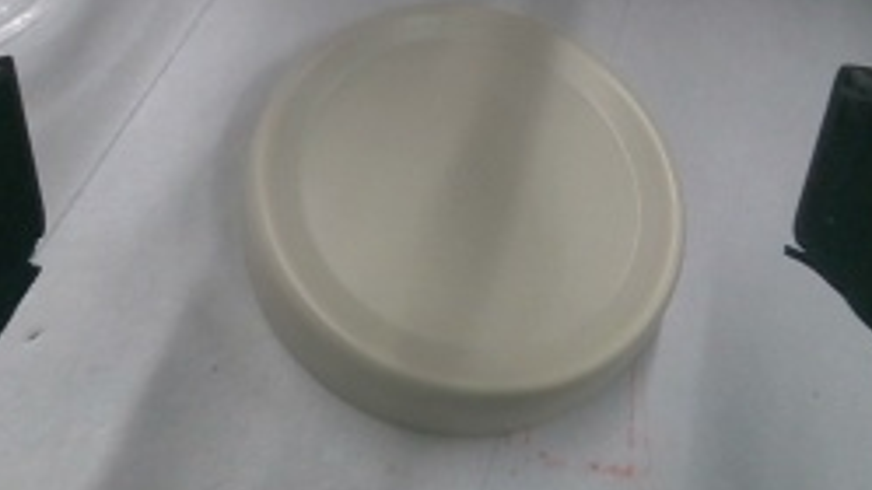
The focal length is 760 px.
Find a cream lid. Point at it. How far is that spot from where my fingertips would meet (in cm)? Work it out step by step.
Where the fingertips would meet: pixel (405, 125), depth ≈ 10.8 cm
Cream lid: pixel (467, 215), depth ≈ 13.7 cm
Forward = object depth - fingertip depth = 13.7 - 10.8 = 2.9 cm
Right of the fingertips ≈ 1.3 cm
Down from the fingertips ≈ 1.5 cm
Straight-line distance = sqrt(forward^2 + right^2 + down^2) = sqrt(2.9^2 + 1.3^2 + 1.5^2) = 3.5 cm
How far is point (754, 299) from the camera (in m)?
0.156
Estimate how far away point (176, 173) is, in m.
0.156
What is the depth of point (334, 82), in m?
0.149
